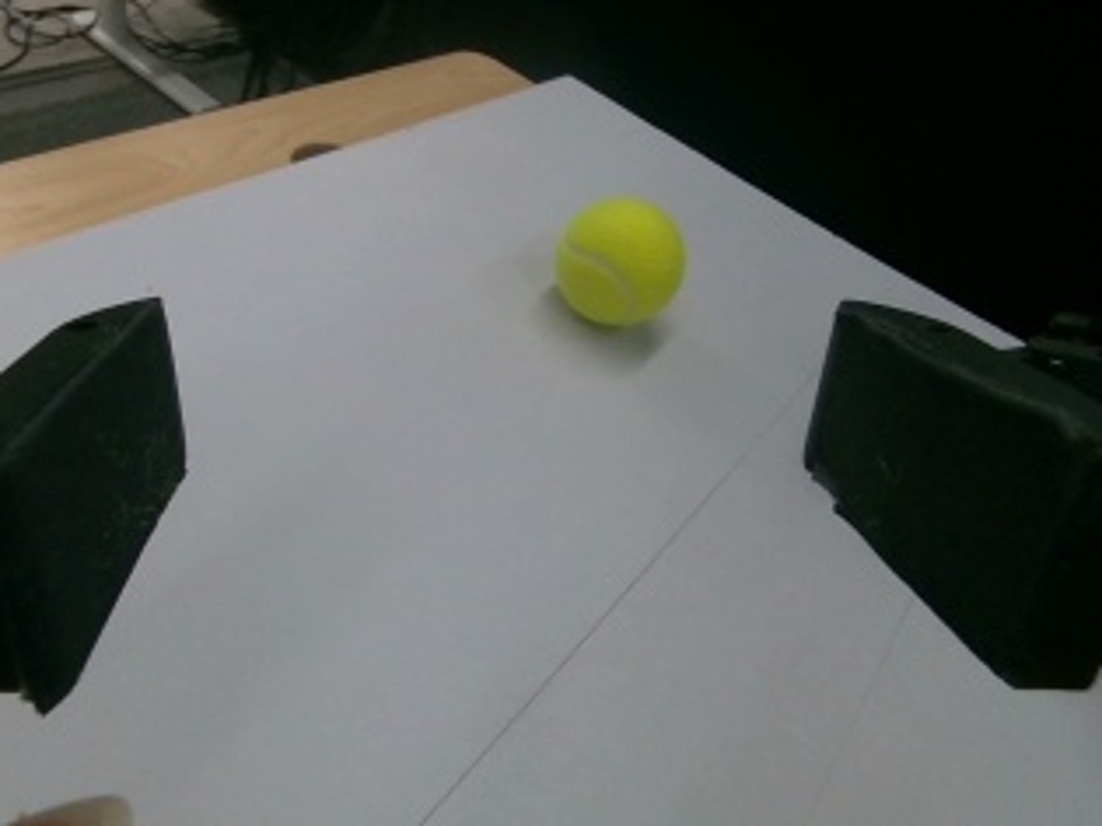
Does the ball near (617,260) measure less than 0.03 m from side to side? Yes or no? No
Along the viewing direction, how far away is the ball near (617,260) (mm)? 372
